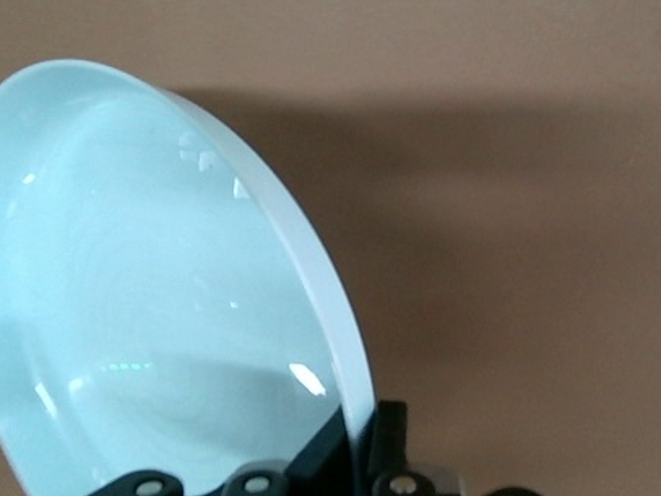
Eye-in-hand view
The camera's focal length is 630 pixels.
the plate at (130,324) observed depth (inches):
8.5
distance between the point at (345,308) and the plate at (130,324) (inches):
3.8
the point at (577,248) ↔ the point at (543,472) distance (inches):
4.5
